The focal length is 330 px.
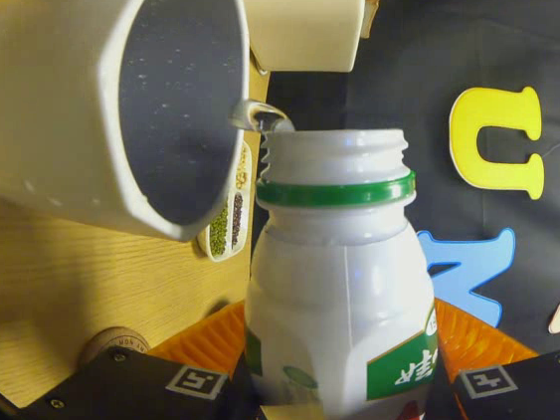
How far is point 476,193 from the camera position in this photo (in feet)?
2.08

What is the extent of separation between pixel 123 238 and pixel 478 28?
0.87 m

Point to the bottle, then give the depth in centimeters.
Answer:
[339,313], 7.5 centimeters

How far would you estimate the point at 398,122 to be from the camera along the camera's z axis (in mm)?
645

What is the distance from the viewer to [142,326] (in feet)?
0.72

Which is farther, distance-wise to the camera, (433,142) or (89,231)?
(433,142)

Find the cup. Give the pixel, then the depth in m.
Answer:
(91, 93), 0.041 m

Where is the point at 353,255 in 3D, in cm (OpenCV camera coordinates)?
(1.7, 1.3, 7.6)

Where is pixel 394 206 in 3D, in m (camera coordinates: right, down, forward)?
(0.028, -0.001, 0.078)

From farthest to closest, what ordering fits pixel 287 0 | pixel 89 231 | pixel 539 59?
pixel 539 59 → pixel 287 0 → pixel 89 231

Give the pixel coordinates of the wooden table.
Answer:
(1,273)

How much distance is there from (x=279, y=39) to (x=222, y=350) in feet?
1.30

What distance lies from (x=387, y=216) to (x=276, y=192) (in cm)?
2.9

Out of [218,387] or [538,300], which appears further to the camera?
[538,300]

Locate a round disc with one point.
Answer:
[110, 338]

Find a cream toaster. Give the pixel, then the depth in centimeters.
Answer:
[304, 9], 29.3 centimeters

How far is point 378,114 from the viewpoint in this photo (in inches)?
25.57

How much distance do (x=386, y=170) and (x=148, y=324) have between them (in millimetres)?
232

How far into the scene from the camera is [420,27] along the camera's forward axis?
1.974 ft

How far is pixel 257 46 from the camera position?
0.39 m

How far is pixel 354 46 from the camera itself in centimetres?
36.5

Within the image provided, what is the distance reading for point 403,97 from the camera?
63.5 cm
